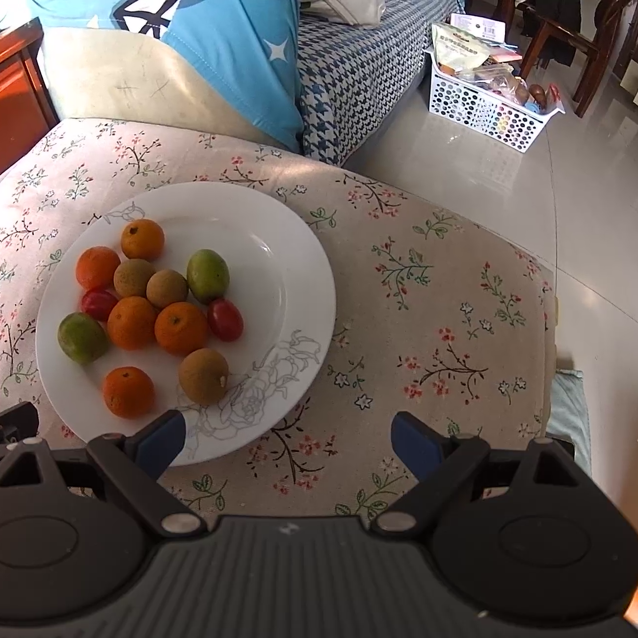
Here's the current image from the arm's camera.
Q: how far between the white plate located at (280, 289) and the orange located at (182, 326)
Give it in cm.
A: 6.7 centimetres
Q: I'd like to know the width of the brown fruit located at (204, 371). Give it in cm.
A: 2.6 centimetres
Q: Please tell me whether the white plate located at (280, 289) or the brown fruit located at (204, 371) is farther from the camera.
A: The white plate
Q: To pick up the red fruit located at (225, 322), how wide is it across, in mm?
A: 19 millimetres
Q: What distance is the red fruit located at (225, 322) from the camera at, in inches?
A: 8.0 inches
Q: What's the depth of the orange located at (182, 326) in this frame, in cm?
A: 19.3 centimetres
